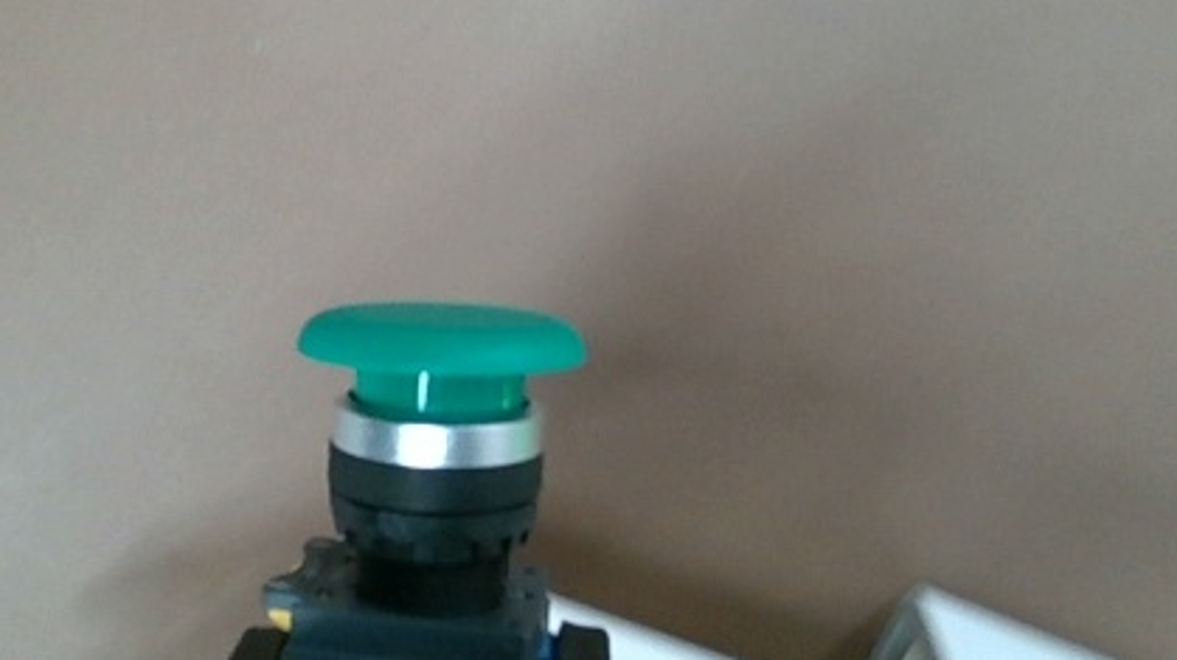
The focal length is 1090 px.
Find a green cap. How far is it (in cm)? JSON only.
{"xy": [431, 363], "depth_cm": 14.3}
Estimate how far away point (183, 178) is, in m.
0.435
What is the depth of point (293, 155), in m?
0.425
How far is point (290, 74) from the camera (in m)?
0.415
